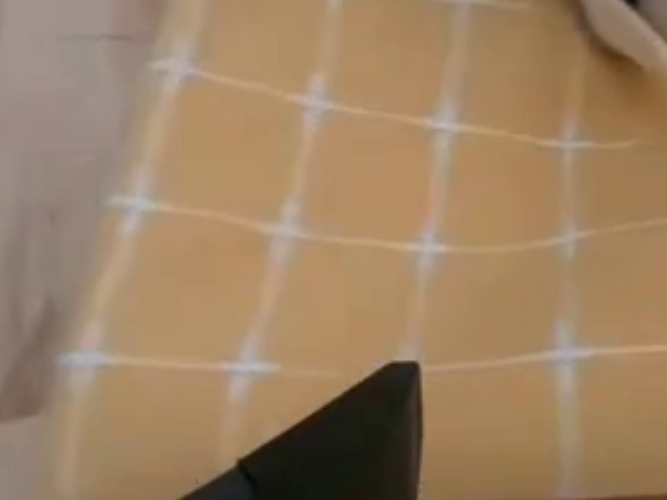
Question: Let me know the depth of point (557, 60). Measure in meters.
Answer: 0.210 meters.

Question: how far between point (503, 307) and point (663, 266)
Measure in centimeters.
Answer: 3.6 centimeters.

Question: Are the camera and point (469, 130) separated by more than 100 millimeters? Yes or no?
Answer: Yes.

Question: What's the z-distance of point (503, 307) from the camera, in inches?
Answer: 6.9 inches.

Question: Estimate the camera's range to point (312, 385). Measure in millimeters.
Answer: 178 millimeters.

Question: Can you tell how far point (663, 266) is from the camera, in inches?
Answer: 6.8 inches.

